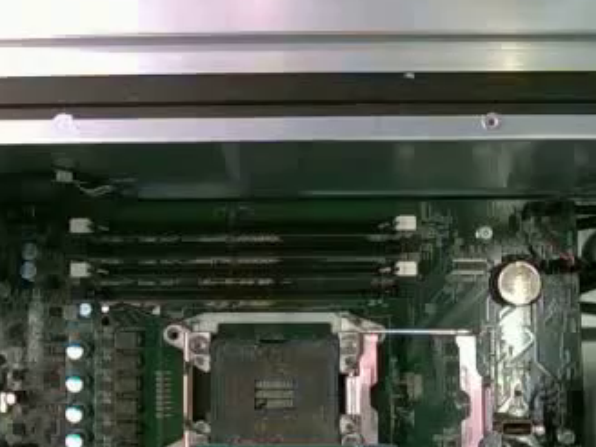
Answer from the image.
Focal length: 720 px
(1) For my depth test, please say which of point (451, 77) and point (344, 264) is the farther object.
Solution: point (344, 264)
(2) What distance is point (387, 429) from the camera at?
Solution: 33.1 centimeters
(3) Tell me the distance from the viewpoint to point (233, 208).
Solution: 34.1 centimeters
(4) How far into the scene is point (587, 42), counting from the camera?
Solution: 38.0 centimeters
